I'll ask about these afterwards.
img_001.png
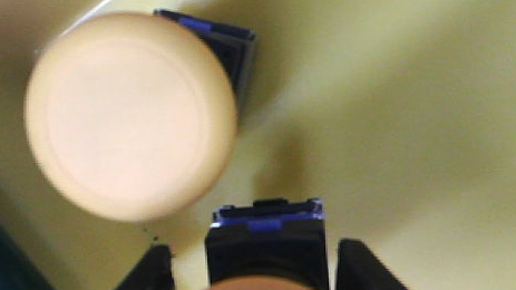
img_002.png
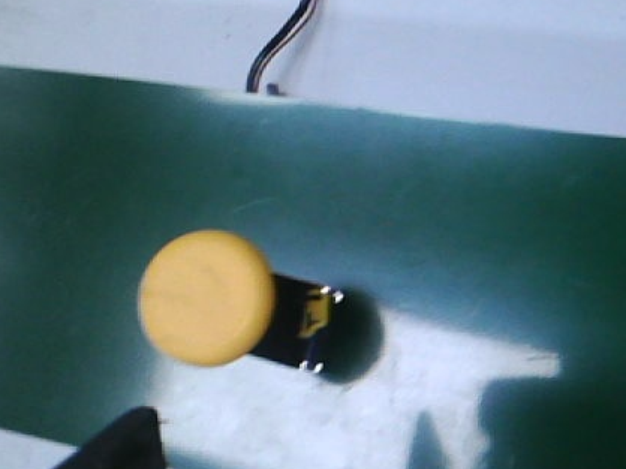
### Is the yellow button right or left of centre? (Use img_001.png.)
left

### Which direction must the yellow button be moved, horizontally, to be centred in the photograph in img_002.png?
right

